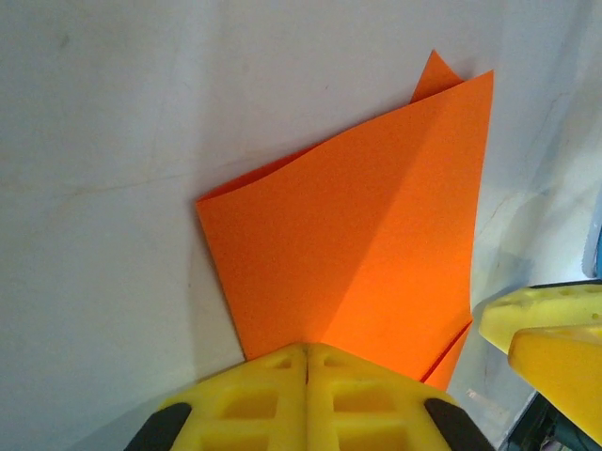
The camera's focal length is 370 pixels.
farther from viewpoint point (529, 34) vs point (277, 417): point (529, 34)
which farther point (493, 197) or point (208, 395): point (493, 197)
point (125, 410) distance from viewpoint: 0.066 metres
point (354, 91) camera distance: 0.081 metres
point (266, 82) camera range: 0.066 metres
